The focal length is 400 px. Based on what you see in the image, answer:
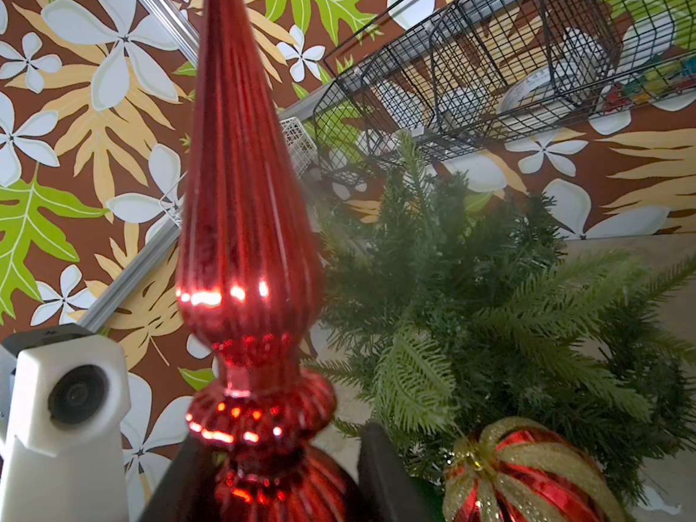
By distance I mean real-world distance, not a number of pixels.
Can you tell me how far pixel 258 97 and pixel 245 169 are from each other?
0.014 metres

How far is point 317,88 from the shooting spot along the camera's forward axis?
714 mm

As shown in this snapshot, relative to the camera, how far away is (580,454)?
0.726ft

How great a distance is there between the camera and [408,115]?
0.666 metres

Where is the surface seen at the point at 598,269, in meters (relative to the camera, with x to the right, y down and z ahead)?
(0.151, 0.003, 0.284)

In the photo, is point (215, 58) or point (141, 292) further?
point (141, 292)

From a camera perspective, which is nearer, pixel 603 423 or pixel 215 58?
pixel 215 58

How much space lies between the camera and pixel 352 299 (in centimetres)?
31.3

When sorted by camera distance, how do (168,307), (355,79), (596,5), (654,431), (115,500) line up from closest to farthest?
1. (115,500)
2. (654,431)
3. (596,5)
4. (355,79)
5. (168,307)

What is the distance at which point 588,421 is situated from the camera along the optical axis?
31.4cm

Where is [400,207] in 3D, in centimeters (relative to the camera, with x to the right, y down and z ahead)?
(3.9, -4.2, 33.6)

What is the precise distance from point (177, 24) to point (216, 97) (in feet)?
2.730

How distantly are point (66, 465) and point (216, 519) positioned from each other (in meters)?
0.107

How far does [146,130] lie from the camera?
2.315 feet

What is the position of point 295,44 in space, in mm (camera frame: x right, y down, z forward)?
(-91, -345, 658)

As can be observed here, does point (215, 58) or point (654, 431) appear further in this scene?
point (654, 431)

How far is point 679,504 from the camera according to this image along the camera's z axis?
443 mm

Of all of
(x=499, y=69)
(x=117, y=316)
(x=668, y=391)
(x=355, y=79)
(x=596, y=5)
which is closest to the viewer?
(x=668, y=391)

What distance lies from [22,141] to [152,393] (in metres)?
0.463

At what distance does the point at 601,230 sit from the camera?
68.5 centimetres

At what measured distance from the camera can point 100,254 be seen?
650 millimetres

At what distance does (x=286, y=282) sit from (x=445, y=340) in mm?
212

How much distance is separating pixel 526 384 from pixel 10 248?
70.3 cm
